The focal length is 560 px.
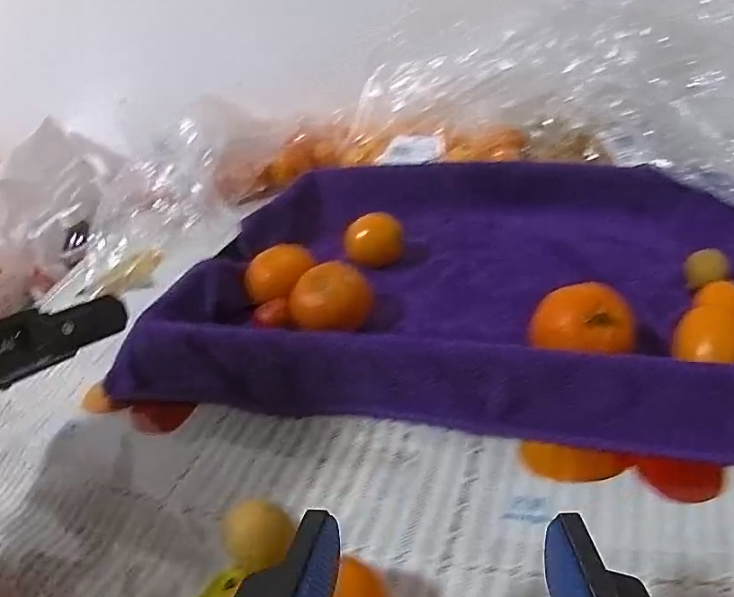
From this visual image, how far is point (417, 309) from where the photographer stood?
294 mm

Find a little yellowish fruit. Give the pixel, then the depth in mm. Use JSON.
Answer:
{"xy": [706, 266], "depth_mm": 247}

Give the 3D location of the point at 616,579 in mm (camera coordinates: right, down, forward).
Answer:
(43, 48, 80)

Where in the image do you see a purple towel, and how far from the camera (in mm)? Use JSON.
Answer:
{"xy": [520, 222], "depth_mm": 357}

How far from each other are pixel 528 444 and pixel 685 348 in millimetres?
75

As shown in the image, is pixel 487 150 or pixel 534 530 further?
pixel 487 150

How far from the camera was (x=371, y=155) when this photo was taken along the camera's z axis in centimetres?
48.5

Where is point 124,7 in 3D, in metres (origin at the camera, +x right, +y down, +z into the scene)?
(-0.322, -0.386, 0.603)

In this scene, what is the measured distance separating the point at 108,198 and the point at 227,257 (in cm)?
19.7

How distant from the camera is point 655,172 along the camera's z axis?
0.32 meters

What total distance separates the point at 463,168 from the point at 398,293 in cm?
12.4

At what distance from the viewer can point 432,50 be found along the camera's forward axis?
468mm

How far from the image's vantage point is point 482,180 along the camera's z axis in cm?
37.4

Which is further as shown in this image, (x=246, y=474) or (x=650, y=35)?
(x=650, y=35)

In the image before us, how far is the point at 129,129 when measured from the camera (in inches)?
27.69

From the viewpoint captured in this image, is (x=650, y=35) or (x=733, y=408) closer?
(x=733, y=408)

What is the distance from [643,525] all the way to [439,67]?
423 mm

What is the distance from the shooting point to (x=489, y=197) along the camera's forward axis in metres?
0.37

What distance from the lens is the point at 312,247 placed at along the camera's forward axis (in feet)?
1.27
